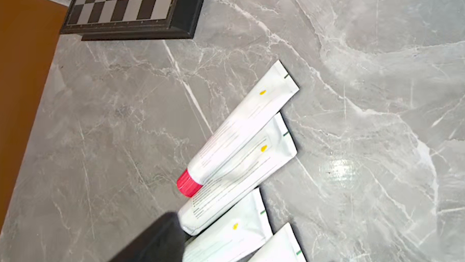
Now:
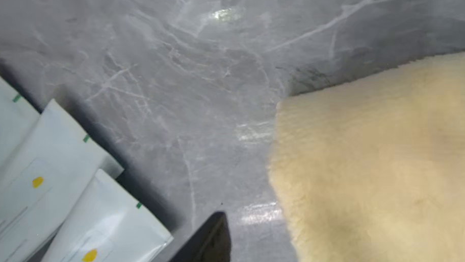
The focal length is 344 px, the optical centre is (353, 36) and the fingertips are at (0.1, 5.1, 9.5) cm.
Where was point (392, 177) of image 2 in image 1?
out of view
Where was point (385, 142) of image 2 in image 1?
out of view
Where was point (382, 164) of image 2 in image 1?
out of view
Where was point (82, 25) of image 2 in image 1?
[347, 216]
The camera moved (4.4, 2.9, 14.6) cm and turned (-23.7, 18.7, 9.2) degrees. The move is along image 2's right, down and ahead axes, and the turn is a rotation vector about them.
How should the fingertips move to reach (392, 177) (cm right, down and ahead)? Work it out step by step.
Same point in image 1: out of view, so can't triangulate
Depth ≈ 13.2 cm
Right of the camera ≈ 1.5 cm
Down from the camera ≈ 5.1 cm
Offset = (right, down, depth) − fingertips = (1.5, 5.1, 13.2) − (0.1, 5.1, 9.5) = (1.4, 0.0, 3.7) cm
Between the fingers? no
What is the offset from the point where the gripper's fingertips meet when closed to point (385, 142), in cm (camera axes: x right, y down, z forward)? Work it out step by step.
Same point in image 1: out of view, so can't triangulate
Depth ≈ 13.0 cm
Right of the camera ≈ 1.2 cm
Down from the camera ≈ 3.7 cm
Offset = (right, down, depth) − fingertips = (1.2, 3.7, 13.0) − (0.1, 5.1, 9.5) = (1.1, -1.4, 3.5) cm
Between the fingers? no
